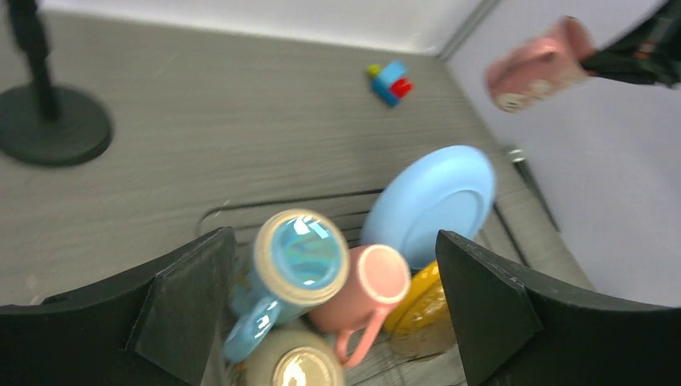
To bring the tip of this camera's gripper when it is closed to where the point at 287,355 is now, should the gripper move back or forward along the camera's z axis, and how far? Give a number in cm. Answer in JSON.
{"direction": "forward", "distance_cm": 14.3}

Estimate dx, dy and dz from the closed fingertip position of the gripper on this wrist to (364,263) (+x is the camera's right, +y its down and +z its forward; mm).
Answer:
(26, 46, 174)

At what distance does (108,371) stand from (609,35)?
88.8cm

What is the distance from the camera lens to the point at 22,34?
282mm

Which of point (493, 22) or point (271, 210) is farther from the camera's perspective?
point (493, 22)

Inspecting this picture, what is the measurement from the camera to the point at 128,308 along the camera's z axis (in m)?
0.075

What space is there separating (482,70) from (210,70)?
66.7 cm

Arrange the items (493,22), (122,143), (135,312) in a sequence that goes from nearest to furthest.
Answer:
(135,312)
(122,143)
(493,22)

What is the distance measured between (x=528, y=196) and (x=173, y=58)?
0.743m

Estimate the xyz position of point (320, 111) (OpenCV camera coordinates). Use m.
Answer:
(-0.034, -0.141, 0.596)

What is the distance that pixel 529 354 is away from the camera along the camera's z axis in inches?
3.04

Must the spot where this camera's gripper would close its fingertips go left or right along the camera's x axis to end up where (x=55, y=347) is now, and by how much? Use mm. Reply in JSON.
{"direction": "left", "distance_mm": 43}

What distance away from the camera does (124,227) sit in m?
0.364

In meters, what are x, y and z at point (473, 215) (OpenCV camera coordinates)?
(0.163, 0.026, 0.426)

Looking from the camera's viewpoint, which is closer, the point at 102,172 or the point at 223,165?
the point at 102,172

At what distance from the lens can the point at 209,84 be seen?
51.4 centimetres

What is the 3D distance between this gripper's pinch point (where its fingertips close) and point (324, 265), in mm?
147

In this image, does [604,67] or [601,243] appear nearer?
[604,67]

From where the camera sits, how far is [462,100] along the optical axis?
862 mm

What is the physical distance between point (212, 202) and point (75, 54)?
0.865 ft

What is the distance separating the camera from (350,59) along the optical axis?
72.2 cm

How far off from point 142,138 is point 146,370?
41.0cm

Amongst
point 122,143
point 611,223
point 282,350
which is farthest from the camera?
point 611,223

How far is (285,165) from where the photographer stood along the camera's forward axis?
50.5 centimetres

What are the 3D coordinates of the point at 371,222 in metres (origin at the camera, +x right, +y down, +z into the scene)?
(0.032, 0.030, 0.366)

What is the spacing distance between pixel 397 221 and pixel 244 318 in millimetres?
176

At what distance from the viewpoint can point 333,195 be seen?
51.6cm
